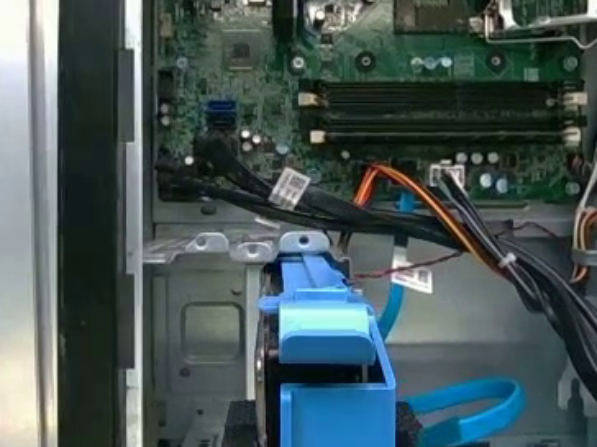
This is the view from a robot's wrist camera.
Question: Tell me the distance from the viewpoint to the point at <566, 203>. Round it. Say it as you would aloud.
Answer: thirty-eight centimetres

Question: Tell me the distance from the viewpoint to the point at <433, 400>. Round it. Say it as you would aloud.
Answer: twenty-eight centimetres

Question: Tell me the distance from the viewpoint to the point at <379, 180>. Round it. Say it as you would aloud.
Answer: thirty-four centimetres

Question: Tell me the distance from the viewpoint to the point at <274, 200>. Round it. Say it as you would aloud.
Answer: thirty-one centimetres

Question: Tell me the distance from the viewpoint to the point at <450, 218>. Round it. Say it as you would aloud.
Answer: thirty-two centimetres

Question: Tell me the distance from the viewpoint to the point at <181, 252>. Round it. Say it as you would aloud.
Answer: twenty-three centimetres

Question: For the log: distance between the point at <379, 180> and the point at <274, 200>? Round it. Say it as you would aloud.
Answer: seven centimetres

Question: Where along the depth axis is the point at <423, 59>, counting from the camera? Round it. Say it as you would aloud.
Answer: thirty-seven centimetres

